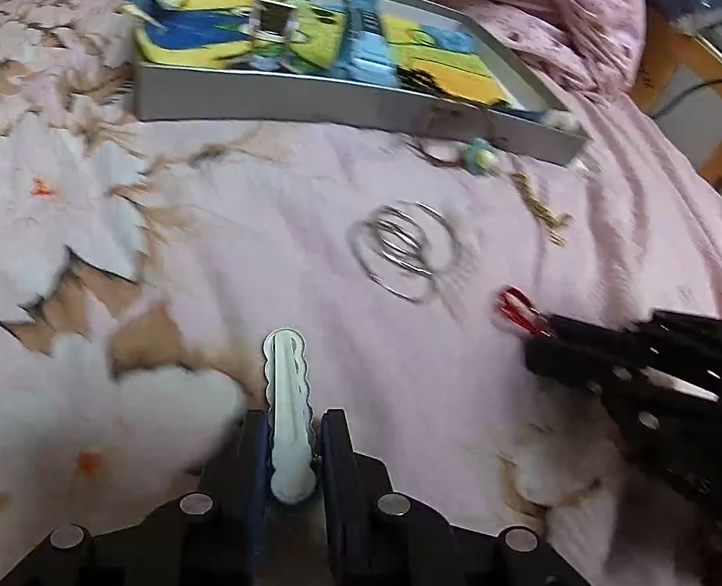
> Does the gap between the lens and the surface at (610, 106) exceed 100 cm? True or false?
False
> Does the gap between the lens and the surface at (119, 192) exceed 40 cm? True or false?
False
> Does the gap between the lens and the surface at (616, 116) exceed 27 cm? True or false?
True
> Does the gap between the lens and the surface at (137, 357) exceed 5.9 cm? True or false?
True
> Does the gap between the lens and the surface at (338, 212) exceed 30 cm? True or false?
False
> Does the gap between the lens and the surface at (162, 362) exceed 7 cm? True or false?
True
